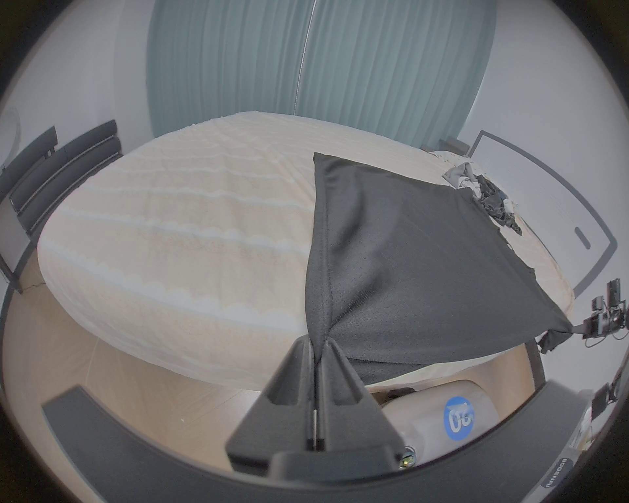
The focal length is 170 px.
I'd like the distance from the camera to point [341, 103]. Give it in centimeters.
119.0

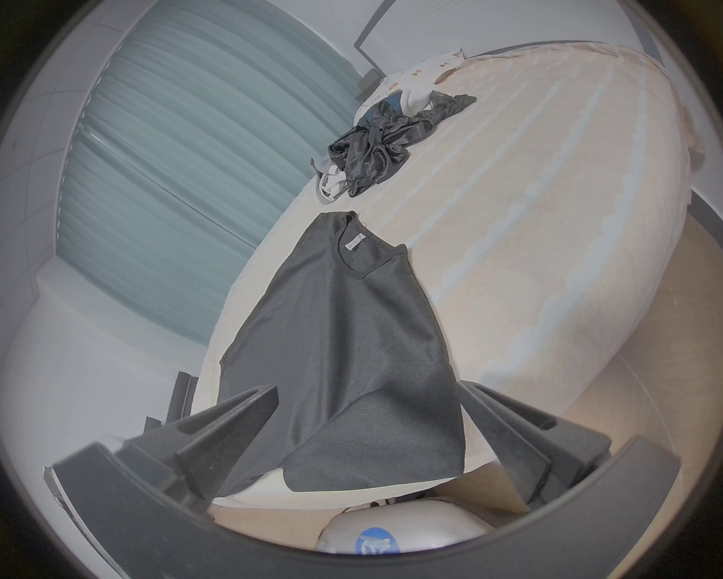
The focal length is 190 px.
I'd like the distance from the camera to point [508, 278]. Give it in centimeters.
12.1

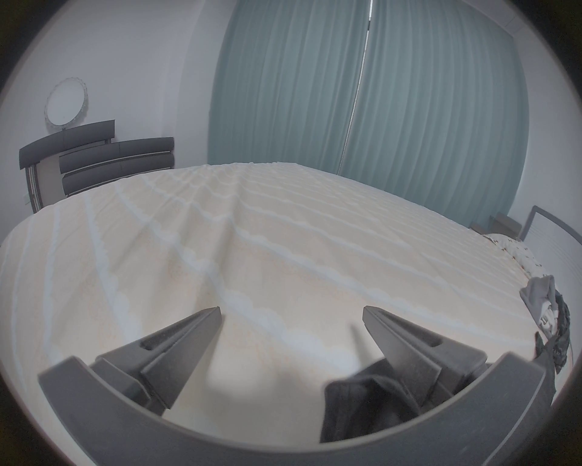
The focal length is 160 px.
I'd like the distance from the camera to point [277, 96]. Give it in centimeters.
115.2

